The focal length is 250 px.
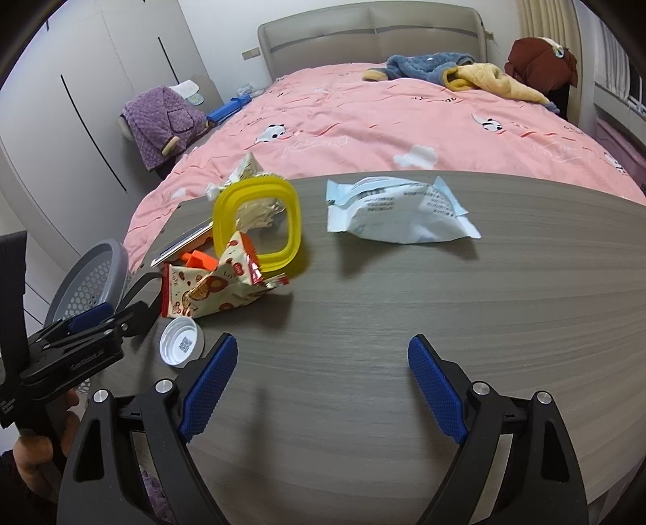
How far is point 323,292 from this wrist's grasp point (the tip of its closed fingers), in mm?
45

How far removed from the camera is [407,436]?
103 mm

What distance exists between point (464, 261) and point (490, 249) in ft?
0.09

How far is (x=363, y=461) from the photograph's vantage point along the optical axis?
9.9 cm

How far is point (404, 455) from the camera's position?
0.317ft

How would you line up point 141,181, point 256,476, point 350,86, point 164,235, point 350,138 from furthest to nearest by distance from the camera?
1. point 141,181
2. point 350,86
3. point 350,138
4. point 164,235
5. point 256,476

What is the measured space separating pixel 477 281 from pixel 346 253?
9.8 cm

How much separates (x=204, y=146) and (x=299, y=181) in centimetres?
72.9

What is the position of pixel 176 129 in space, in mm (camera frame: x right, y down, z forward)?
(-807, -777, 1022)

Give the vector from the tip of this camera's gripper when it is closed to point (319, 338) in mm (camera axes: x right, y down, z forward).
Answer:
(-3, 5, 20)

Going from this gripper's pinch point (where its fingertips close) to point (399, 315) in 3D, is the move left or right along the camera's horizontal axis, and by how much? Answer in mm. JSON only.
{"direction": "right", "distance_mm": 46}

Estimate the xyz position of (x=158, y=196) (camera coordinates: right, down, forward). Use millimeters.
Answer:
(-493, -223, 600)

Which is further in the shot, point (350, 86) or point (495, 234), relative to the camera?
point (350, 86)

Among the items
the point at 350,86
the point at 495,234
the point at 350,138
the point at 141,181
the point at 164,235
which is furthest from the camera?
the point at 141,181

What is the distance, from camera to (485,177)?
0.20 m

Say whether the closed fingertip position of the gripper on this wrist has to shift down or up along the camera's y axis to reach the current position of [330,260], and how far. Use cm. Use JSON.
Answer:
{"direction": "up", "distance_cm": 4.4}

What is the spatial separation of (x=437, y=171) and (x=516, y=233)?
105 millimetres

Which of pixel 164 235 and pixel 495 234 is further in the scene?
pixel 164 235

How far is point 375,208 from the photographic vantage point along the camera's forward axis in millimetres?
155

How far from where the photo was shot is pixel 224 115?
4.388 feet

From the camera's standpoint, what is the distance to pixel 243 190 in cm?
18.2

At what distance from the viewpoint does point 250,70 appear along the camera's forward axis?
67.21 inches

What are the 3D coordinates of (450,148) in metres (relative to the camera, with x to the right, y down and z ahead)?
(0.218, -0.208, 0.347)

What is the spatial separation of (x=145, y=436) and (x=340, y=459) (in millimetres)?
154

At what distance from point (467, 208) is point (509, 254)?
5.7 centimetres

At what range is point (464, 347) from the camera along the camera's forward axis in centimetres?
12.3
